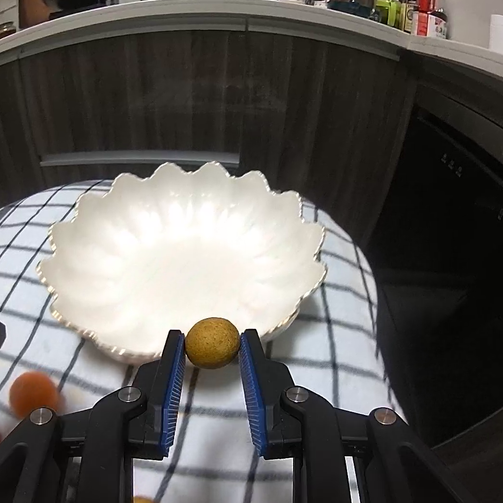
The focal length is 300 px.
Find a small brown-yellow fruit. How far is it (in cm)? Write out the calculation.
Position in the image: (212, 342)
Opposite edges: (212, 317), (212, 368)
Apparent span = 368 - 317 = 51 px
Actual span ≈ 2.0 cm
Depth = focal length * actual span / apparent span = 300 * 2.0 / 51 = 11.8 cm
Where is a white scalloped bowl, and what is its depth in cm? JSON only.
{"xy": [172, 249], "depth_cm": 36.0}
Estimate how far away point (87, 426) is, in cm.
6.2
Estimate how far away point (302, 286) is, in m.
0.26
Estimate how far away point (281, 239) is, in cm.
32.9
